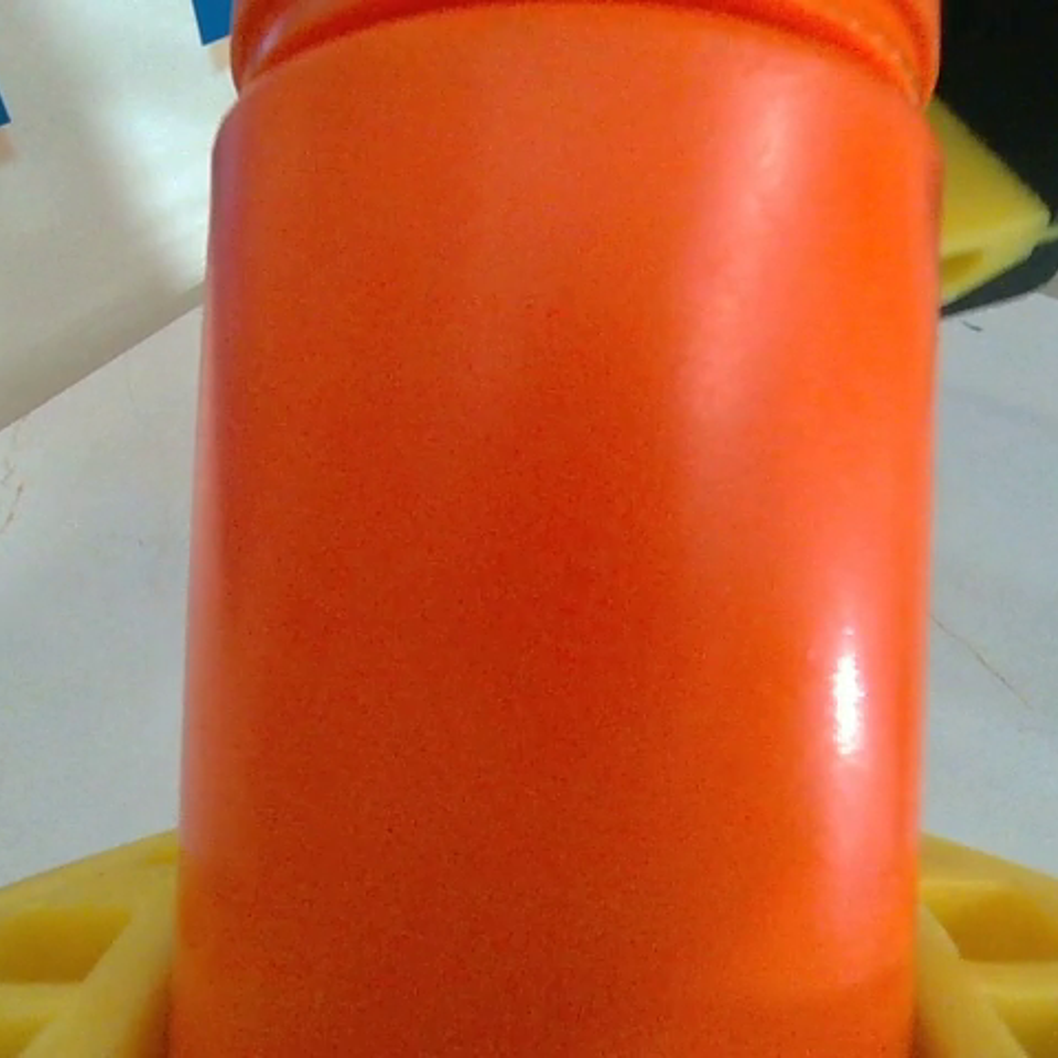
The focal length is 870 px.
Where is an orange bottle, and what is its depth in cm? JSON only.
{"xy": [563, 527], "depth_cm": 5.3}
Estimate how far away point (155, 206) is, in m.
0.504
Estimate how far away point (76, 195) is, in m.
0.460
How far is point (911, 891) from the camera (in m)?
0.062
